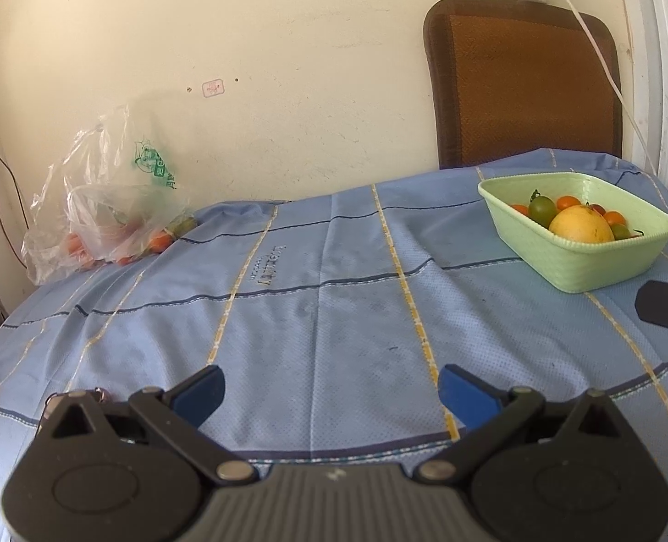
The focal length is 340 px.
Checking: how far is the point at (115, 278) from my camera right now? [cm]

Depth: 40.6 cm.

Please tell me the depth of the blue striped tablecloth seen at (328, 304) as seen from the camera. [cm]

Roughly 27.7 cm.

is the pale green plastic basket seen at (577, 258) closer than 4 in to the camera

Nope.

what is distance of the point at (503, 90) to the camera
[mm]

Maybe 417 mm.

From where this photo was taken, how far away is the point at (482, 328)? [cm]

Around 21.2 cm.

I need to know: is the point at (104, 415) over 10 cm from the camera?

Nope.

